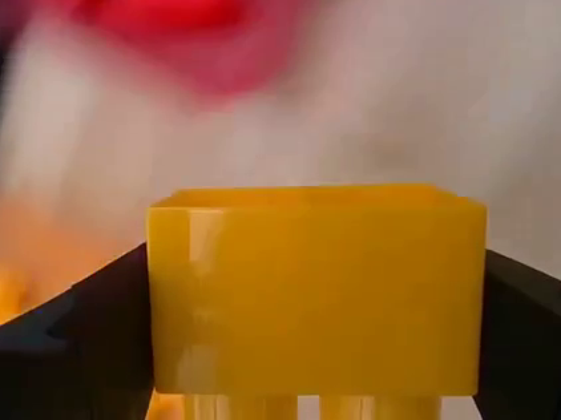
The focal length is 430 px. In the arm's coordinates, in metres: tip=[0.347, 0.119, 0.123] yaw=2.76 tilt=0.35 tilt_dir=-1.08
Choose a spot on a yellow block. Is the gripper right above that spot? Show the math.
Yellow block: pixel (315, 289)
Going straight down, the gripper lands at: (298, 259)
Error right in the picture ≈ 0.010 m
Error up in the picture ≈ 0.005 m, after correcting for the viewing angle (in raw pixels, the point is below the landing spot)
Picture right, in the arm's axes = (cos(yaw), sin(yaw)) = (cos(2.76), sin(2.76)) = (-0.928, 0.372)
Picture up, in the arm's axes = (-sin(yaw), cos(yaw)) = (-0.372, -0.928)
Move = error right * picture right + error up * picture up = 0.010 * (-0.928, 0.372) + 0.005 * (-0.372, -0.928) = (-0.011, -0.001) m
New position = tip + move = (0.347, 0.119) + (-0.011, -0.001) = (0.336, 0.118) m
Length of the move = sqrt((-0.011)^2 + (-0.001)^2) = 0.011 m
Lined up (within 0.02 m)? 0.011 < 0.02, so yes
